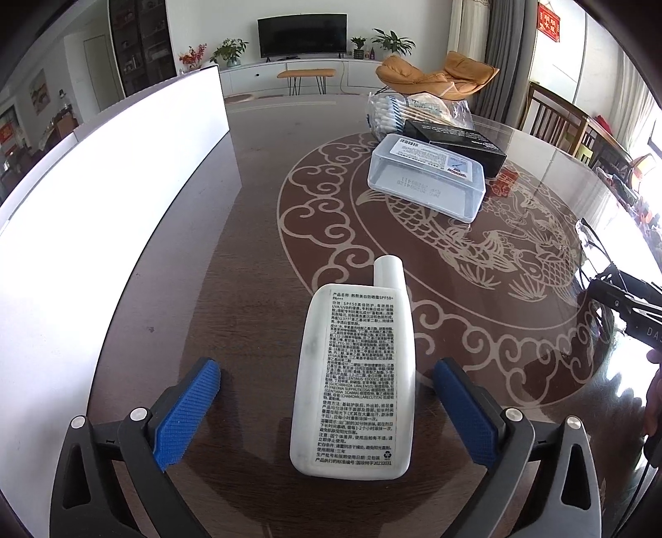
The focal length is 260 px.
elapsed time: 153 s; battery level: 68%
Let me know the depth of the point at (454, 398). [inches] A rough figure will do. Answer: 3
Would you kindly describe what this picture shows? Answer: A gripper with blue pads is positioned around a white labelled bottle on a dark, patterned table in a living room.
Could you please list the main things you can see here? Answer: Bottle, plastic box, black box, table, gripper, TV, chair, plants
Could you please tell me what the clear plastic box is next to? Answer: A black box
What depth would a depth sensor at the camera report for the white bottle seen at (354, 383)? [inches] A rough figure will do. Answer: 4
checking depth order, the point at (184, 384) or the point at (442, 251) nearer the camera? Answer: point at (184, 384)
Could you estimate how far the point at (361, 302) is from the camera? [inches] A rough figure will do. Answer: 5
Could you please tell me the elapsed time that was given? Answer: The elapsed time is 153 s.
